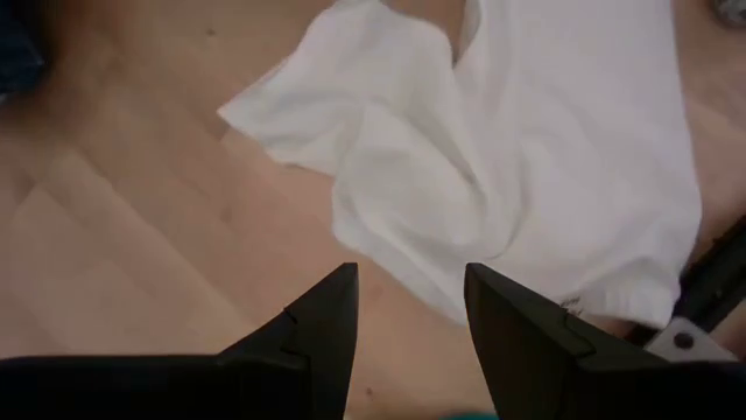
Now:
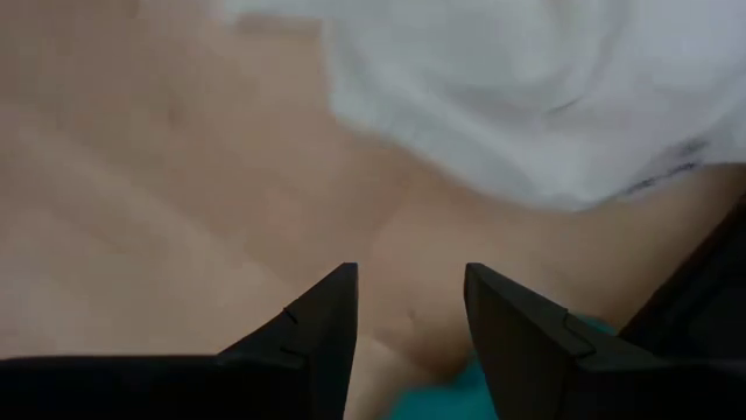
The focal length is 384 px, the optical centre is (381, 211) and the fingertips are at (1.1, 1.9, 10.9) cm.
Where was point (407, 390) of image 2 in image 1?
out of view
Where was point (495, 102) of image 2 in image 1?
[439, 249]
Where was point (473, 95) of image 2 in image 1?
[427, 241]
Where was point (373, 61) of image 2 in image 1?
[364, 207]
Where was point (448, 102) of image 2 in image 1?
[409, 244]
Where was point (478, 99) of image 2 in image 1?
[429, 245]
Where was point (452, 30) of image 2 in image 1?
[414, 199]
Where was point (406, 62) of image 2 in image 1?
[384, 212]
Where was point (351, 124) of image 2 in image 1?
[346, 245]
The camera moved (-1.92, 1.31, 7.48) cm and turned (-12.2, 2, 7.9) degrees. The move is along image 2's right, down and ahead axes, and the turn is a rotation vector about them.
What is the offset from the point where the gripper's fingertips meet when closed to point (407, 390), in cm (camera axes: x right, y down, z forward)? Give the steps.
Same point in image 1: out of view, so can't triangulate
Depth by eye ~ 21.1 cm
Right of the camera = (x - centre x) * depth / focal length = (407 - 381) * 21.1 / 384 = 1.4 cm
Down from the camera = (y - centre y) * depth / focal length = (390 - 211) * 21.1 / 384 = 9.8 cm
Offset = (right, down, depth) - fingertips = (1.4, 9.8, 21.1) - (1.1, 1.9, 10.9) = (0.3, 7.9, 10.2) cm
Would closing now pinch that exact spot? no
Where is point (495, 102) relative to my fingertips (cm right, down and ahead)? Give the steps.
Same point in image 1: (439, 249)
Lens distortion: small
With the camera's turn undone = (439, 249) rotated by (12.2, -2, -7.9) degrees = (425, 160)
Shift in x = 425 - 495 = -70 px
Pixels from centre = 425 - 381 = 44 px
Depth = (focal length * move right - pixels from centre * move ahead) / shift = (384 * (-1.92) - 44 * 7.48) / (-70) = (-737.28 - 329.12) / (-70) = -1066.4 / (-70) = 15.2 cm
Right of the camera = (x - centre x) * depth / focal length = (495 - 381) * 15.2 / 384 = 4.5 cm
Down from the camera = (y - centre y) * depth / focal length = (102 - 211) * 15.2 / 384 = -4.3 cm
Offset = (right, down, depth) - fingertips = (4.5, -4.3, 15.2) - (1.1, 1.9, 10.9) = (3.4, -6.2, 4.3) cm
Would closing now pinch that exact spot? no
